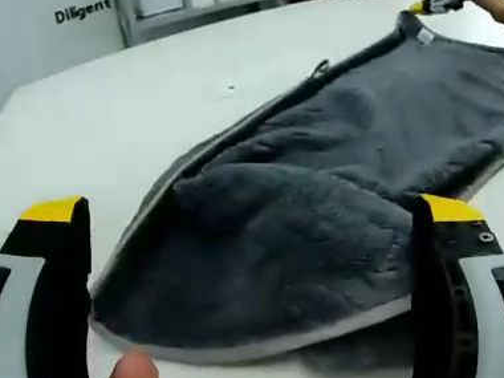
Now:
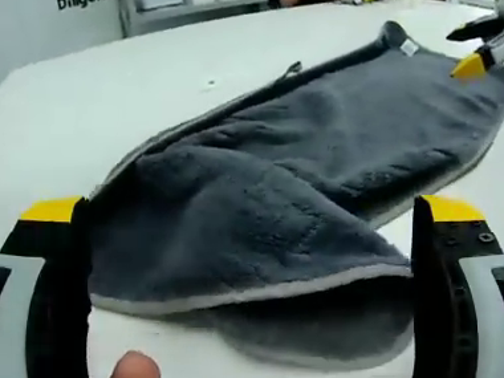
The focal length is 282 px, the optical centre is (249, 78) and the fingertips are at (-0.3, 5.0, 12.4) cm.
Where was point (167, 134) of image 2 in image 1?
[201, 152]
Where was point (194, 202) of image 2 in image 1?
[253, 229]
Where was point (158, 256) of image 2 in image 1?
[219, 295]
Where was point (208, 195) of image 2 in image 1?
[267, 220]
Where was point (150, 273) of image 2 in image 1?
[213, 315]
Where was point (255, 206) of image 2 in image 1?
[328, 227]
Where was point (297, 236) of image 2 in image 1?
[382, 254]
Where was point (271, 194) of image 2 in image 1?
[343, 212]
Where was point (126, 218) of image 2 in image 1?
[174, 253]
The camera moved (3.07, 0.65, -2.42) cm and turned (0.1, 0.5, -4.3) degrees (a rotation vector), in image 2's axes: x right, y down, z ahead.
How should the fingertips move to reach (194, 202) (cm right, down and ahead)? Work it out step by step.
Same point in image 1: (253, 229)
Lens distortion: too large to triangulate
Estimated depth ≈ 17.1 cm
Right of the camera ≈ -3.6 cm
Down from the camera ≈ 8.1 cm
From the fingertips = (right, down, depth) - fingertips = (-3.6, 8.1, 17.1) - (-0.3, 5.0, 12.4) = (-3.3, 3.1, 4.7) cm
Would closing now pinch that exact spot? no
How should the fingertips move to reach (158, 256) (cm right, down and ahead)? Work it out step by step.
Same point in image 1: (219, 295)
Lens distortion: too large to triangulate
Estimated depth ≈ 14.7 cm
Right of the camera ≈ -5.8 cm
Down from the camera ≈ 11.3 cm
From the fingertips = (right, down, depth) - fingertips = (-5.8, 11.3, 14.7) - (-0.3, 5.0, 12.4) = (-5.5, 6.3, 2.3) cm
Would closing now pinch that exact spot? no
